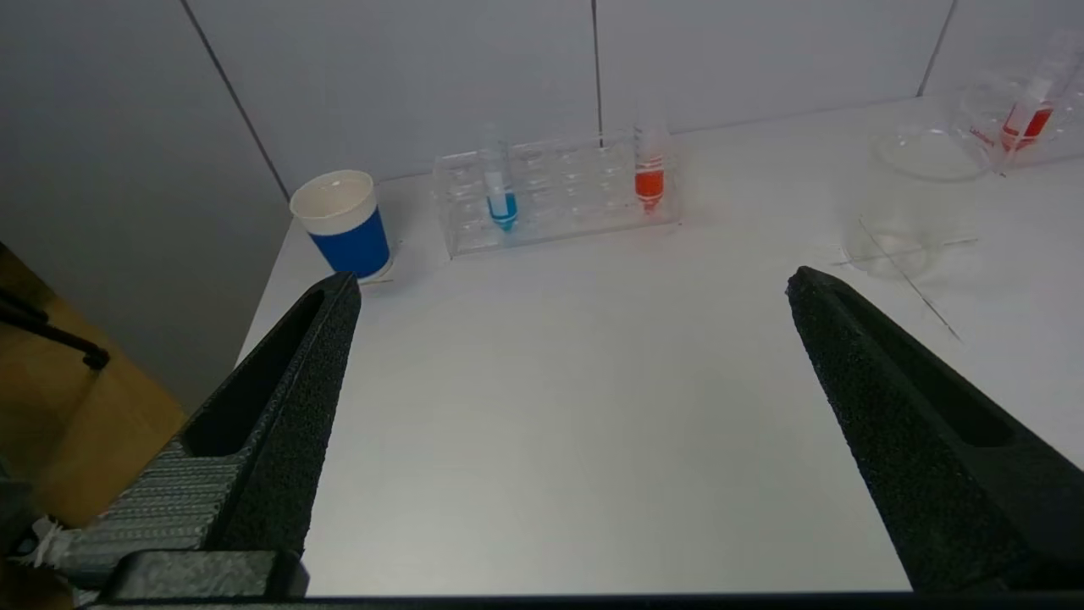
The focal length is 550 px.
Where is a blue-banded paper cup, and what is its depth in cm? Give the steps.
Position in the image: (333, 202)
Edge pixels: (310, 235), (380, 218)
Apparent size = sqrt((380 - 310)^2 + (235 - 218)^2) = 72 px
True size: about 6.4 cm
Depth = focal length * true size / apparent size = 550 * 6.4 / 72 = 48.9 cm
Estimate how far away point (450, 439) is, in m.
0.406
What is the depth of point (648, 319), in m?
0.458
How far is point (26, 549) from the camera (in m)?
1.108
